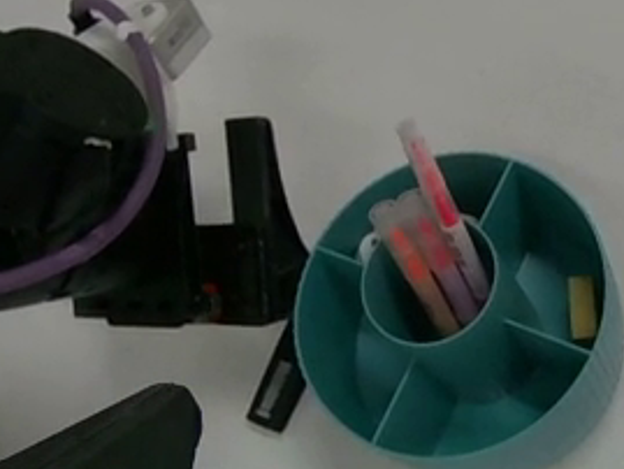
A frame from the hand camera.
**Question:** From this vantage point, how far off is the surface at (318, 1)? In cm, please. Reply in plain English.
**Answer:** I'd estimate 64.8 centimeters.

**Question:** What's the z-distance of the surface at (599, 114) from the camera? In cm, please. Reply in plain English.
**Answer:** That's 52.1 centimeters.

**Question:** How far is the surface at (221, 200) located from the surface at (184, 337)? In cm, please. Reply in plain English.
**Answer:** They're about 9.2 centimeters apart.

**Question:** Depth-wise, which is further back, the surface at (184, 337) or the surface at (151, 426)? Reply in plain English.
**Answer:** That's the surface at (184, 337).

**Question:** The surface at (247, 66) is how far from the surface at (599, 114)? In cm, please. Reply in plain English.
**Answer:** About 24.9 centimeters apart.

